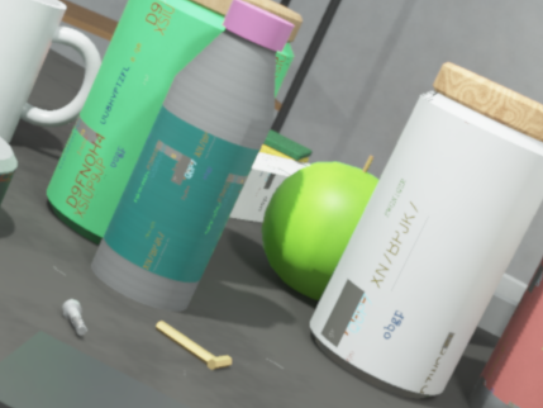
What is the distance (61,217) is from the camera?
22.88 inches

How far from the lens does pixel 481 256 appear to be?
545 mm

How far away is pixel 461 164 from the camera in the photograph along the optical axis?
21.07 inches

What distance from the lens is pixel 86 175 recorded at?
568mm

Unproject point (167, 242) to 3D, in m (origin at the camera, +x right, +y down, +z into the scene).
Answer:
(-0.046, 0.017, 0.513)

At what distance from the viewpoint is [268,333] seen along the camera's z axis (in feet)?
1.84

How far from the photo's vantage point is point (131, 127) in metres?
0.56

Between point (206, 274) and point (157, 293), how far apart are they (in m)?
0.09

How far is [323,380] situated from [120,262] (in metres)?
0.11

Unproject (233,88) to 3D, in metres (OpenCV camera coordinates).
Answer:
(-0.017, -0.051, 0.503)

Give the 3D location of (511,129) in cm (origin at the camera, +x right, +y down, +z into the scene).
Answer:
(11.0, -3.4, 53.5)

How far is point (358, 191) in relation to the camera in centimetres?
63.1

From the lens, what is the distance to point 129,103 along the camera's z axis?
1.828ft

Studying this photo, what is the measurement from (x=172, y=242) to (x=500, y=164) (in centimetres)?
15.4

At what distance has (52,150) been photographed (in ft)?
2.36
